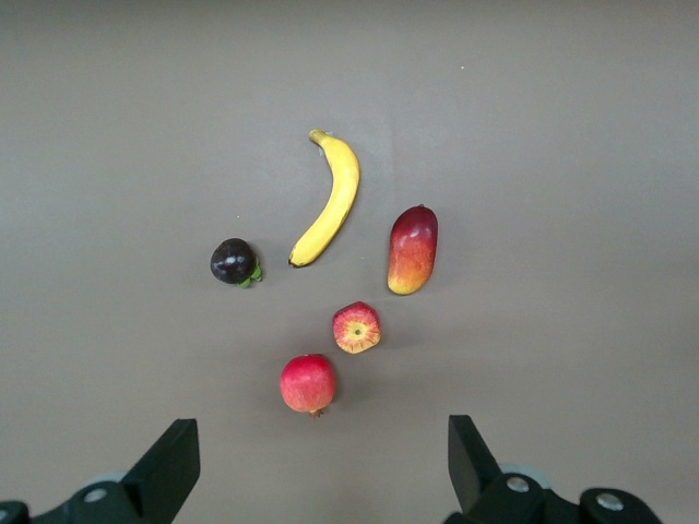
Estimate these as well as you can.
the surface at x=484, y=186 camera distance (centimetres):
59.7
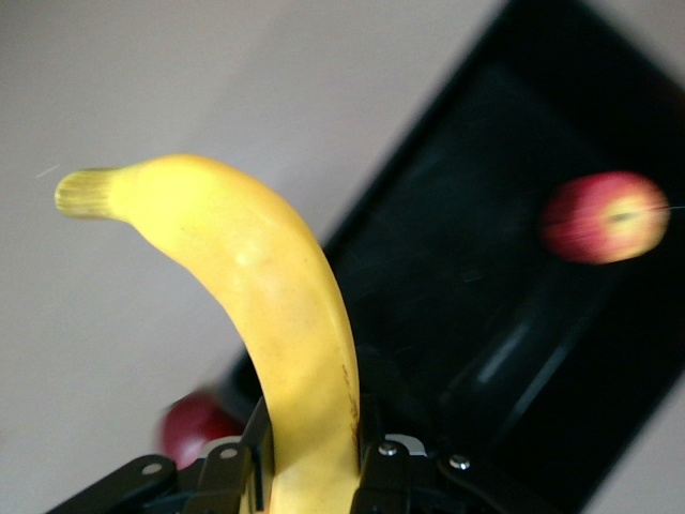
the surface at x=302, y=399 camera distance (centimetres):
12.6
